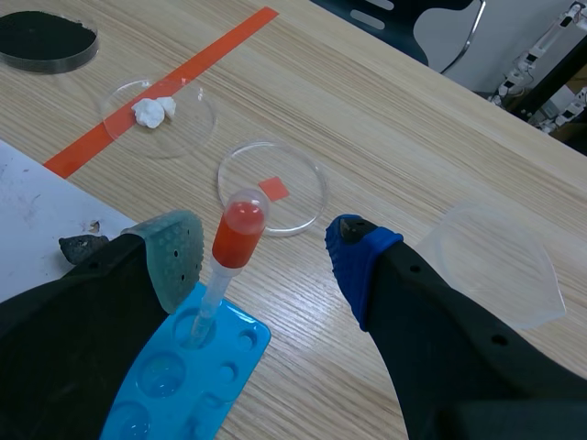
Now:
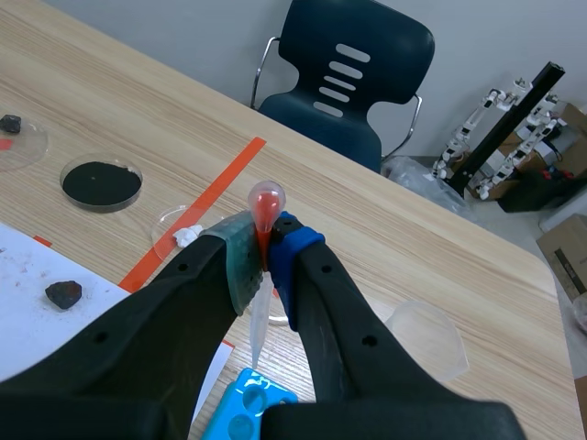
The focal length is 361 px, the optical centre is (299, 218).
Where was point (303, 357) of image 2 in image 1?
[302, 283]
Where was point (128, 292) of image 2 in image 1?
[57, 175]
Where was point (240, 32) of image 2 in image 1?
out of view
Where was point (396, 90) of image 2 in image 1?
out of view
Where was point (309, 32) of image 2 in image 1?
out of view
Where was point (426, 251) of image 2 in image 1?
[487, 164]
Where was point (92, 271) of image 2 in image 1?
[8, 144]
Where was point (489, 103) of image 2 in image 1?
[567, 20]
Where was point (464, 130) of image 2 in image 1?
[530, 58]
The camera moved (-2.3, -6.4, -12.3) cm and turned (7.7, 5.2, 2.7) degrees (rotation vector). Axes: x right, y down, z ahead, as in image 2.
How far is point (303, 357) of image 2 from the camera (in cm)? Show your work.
Same point in image 1: (302, 283)
Lens distortion: small
With the camera's turn undone = (302, 283) rotated by (-7.7, -5.2, -2.7) degrees = (273, 336)
Disparity in x = 273 - 303 = -30 px
Pixels from centre = 273 - 299 = -26 px
Depth = (focal length * move right - pixels from centre * move ahead) / disparity = (361 * (-2.3) - (-26) * (-12.3)) / (-30) = (-830.3 - 319.8) / (-30) = -1150.1 / (-30) = 38.3 cm
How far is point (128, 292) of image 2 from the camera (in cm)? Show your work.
Same point in image 1: (57, 175)
Lens distortion: small
With the camera's turn undone = (57, 175) rotated by (-7.7, -5.2, -2.7) degrees = (7, 235)
Disparity in x = 7 - 128 = -121 px
Pixels from centre = 7 - 299 = -292 px
Depth = (focal length * move right - pixels from centre * move ahead) / disparity = (361 * (-2.3) - (-292) * (-12.3)) / (-121) = (-830.3 - 3591.6) / (-121) = -4421.9 / (-121) = 36.5 cm
